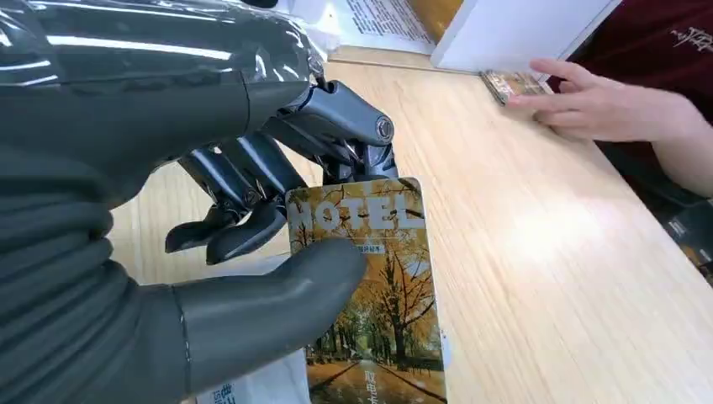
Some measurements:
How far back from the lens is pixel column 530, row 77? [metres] About 0.451 metres.
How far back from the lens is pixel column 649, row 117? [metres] About 0.376 metres.
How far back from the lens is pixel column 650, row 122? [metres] About 0.377 metres.
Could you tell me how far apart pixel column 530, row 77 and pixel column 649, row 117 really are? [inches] About 5.4 inches.
